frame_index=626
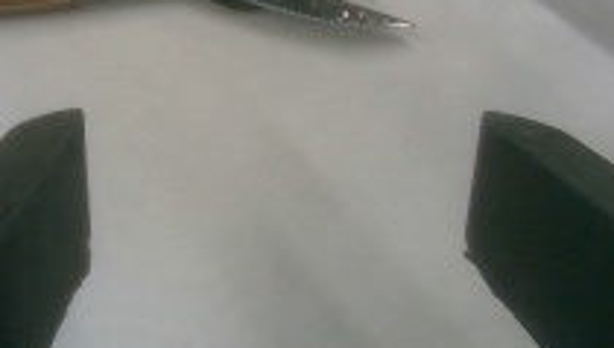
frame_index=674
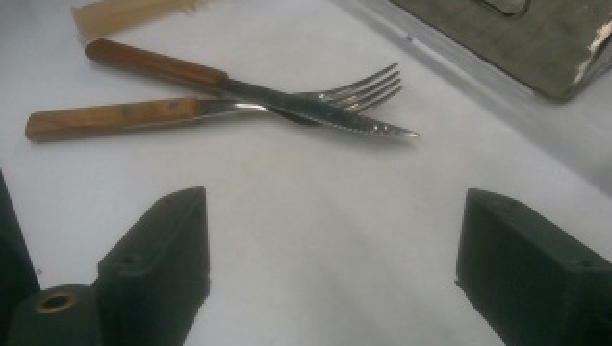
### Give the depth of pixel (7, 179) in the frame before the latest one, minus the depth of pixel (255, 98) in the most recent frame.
-14.5cm

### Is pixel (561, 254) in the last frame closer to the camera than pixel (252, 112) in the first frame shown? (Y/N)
Y

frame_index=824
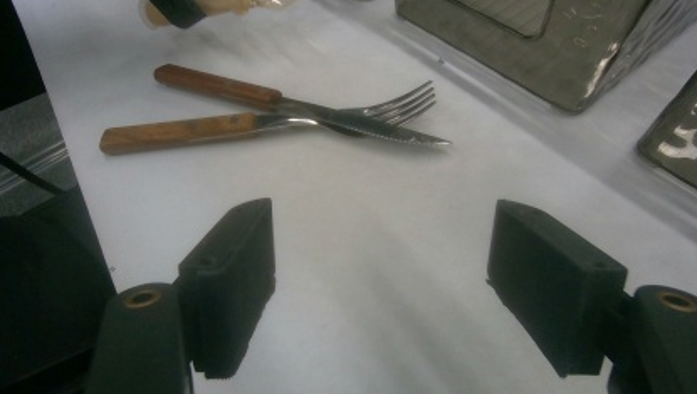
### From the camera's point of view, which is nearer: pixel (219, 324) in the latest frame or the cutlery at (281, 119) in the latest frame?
pixel (219, 324) in the latest frame

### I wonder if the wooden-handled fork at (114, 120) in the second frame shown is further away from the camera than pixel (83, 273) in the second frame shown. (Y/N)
Y

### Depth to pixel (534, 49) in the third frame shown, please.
roughly 19.0cm

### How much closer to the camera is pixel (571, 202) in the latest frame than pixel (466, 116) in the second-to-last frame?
3.4cm

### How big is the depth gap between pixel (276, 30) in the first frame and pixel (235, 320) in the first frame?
roughly 3.8cm

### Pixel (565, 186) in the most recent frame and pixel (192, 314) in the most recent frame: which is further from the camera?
pixel (565, 186) in the most recent frame

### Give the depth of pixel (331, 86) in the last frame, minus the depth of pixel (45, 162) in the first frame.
15.9cm

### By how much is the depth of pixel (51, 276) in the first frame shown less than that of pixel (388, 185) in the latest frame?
11.2cm

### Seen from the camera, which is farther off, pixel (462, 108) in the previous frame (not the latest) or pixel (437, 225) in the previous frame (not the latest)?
pixel (462, 108) in the previous frame (not the latest)

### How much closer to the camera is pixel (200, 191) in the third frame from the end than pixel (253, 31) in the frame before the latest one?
8.1cm

